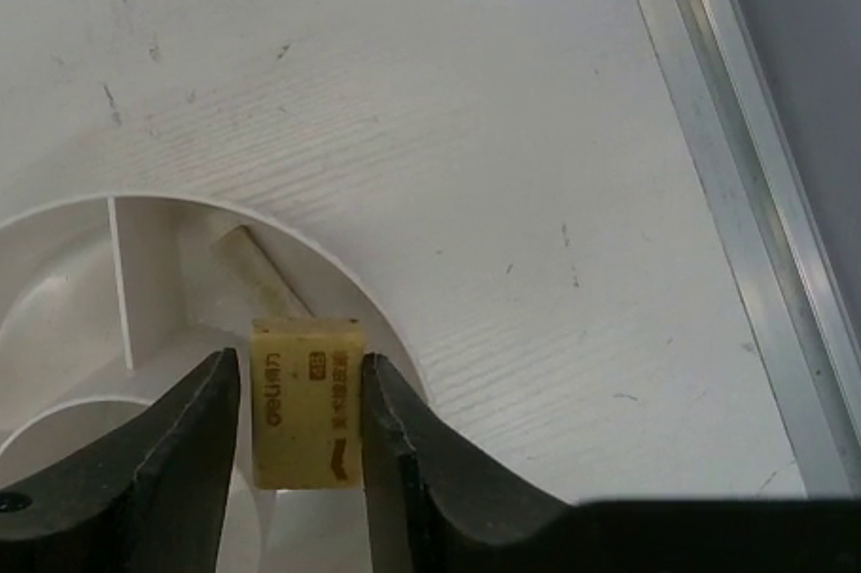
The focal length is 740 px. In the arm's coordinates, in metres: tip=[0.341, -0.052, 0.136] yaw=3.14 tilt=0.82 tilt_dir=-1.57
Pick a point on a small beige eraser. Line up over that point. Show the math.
Small beige eraser: at (305, 362)
Going straight down, the gripper lands at: (298, 371)
Offset right in the picture ≈ 0.002 m
Offset up in the picture ≈ 0.003 m
Picture right, in the arm's axes = (cos(yaw), sin(yaw)) = (cos(3.14), sin(3.14)) = (-1.000, 0.002)
Picture up, in the arm's axes = (-sin(yaw), cos(yaw)) = (-0.002, -1.000)
Move = offset right · picture right + offset up · picture up = 0.002 · (-1.000, 0.002) + 0.003 · (-0.002, -1.000) = (-0.002, -0.003) m
Target = tip + move = (0.341, -0.052) + (-0.002, -0.003) = (0.339, -0.055) m
Length of the move = √((-0.002)² + (-0.003)²) = 0.004 m
Already lined up (within 0.02 m)? 0.004 < 0.02, so yes
